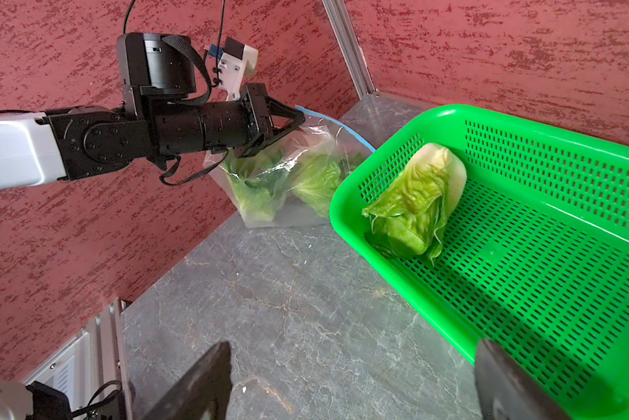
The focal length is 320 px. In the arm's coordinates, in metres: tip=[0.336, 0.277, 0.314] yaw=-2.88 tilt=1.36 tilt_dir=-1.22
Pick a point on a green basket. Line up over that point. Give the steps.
Green basket: pixel (552, 291)
Going straight down, the gripper lands: below the image
Offset right in the image ≈ 0.132 m
Offset up in the image ≈ 0.163 m
Image right, in the arm's axes = (cos(yaw), sin(yaw)) = (cos(-2.88), sin(-2.88)) = (-0.966, -0.259)
Image up, in the arm's axes = (-sin(yaw), cos(yaw)) = (0.259, -0.966)
Move = offset right · image right + offset up · image up = 0.132 · (-0.966, -0.259) + 0.163 · (0.259, -0.966) = (-0.085, -0.192) m
Target = tip + move = (0.336, 0.277) + (-0.085, -0.192) = (0.251, 0.085) m
Distance to move = √((-0.085)² + (-0.192)²) = 0.210 m
Lined up to begin with (within 0.02 m)? 0.210 ≥ 0.02, so no
